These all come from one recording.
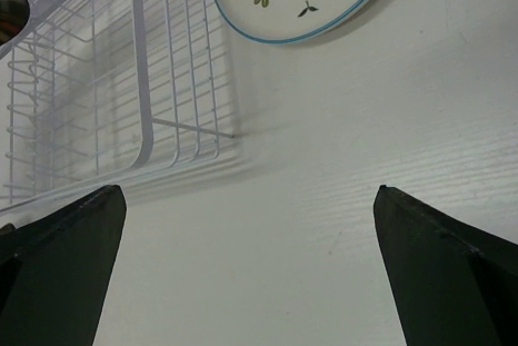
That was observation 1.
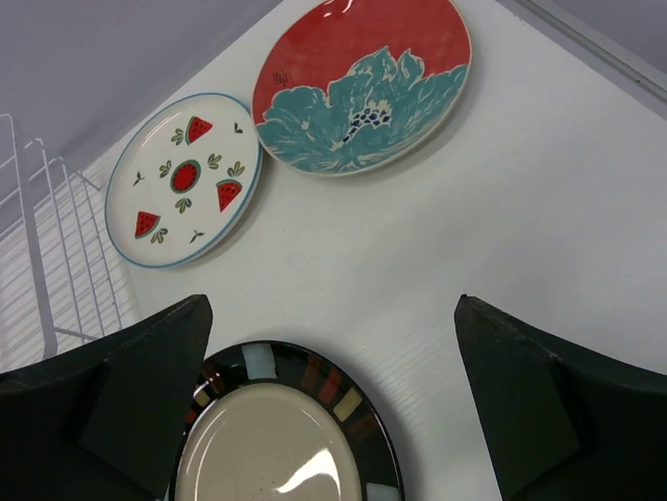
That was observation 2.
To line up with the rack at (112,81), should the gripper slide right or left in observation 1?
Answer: Left
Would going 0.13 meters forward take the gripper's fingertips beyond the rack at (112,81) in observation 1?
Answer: No
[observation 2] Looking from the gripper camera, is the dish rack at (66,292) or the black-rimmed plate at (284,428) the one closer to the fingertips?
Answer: The black-rimmed plate
